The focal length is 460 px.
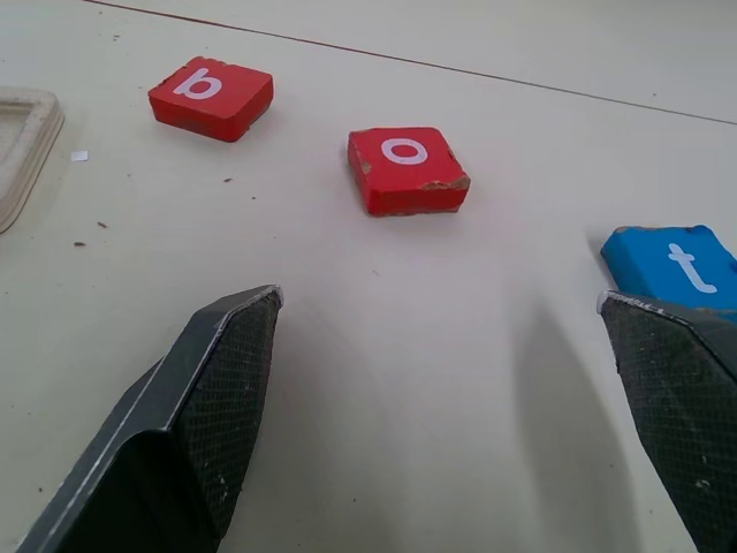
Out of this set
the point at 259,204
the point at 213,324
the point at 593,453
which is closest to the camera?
the point at 213,324

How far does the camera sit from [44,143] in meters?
0.133

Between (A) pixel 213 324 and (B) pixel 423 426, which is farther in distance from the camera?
(B) pixel 423 426

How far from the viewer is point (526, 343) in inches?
4.48

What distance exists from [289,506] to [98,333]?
0.191ft

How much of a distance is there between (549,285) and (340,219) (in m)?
0.062

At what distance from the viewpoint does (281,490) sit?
8.6 centimetres

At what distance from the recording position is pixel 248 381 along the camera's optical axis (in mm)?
80

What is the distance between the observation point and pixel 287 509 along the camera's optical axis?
84 millimetres

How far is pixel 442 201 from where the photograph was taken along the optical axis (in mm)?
136

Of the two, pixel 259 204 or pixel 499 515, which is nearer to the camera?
pixel 499 515

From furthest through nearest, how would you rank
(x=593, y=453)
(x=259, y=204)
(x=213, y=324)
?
(x=259, y=204), (x=593, y=453), (x=213, y=324)

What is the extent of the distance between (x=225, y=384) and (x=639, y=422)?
7.4cm

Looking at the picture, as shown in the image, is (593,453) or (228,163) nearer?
(593,453)

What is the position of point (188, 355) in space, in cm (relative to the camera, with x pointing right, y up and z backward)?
(-2.5, -1.2, -6.6)

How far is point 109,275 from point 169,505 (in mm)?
71

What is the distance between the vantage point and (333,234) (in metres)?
0.129

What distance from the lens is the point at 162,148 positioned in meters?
0.143

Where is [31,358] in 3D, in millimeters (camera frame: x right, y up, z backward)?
(-71, -18, -96)

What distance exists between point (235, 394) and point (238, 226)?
64 millimetres

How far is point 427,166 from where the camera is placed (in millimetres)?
137

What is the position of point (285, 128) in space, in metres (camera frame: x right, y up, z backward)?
(-0.027, 0.051, -0.157)

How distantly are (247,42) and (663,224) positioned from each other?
17.6 cm
